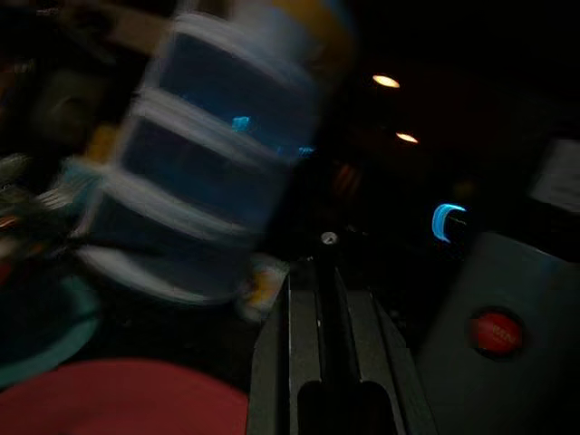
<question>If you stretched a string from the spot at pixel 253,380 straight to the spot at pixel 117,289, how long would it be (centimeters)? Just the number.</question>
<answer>41.5</answer>
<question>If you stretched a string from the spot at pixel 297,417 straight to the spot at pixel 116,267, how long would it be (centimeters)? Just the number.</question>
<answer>44.4</answer>
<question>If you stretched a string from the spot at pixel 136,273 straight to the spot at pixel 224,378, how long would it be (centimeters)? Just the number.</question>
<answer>18.6</answer>
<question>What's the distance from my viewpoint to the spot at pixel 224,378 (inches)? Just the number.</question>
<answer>13.8</answer>
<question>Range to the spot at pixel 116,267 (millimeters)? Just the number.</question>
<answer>453</answer>
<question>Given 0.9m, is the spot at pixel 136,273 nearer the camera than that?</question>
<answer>Yes.</answer>
